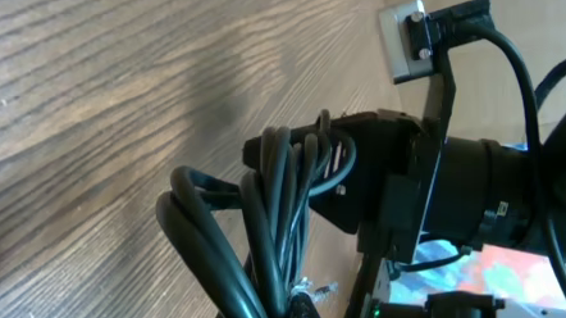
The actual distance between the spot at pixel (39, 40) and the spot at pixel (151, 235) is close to 11.4 centimeters.
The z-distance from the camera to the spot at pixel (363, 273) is 55.8 centimeters.
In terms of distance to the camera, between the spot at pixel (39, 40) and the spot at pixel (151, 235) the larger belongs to the spot at pixel (151, 235).
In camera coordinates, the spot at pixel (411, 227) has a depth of 20.3 centimeters.
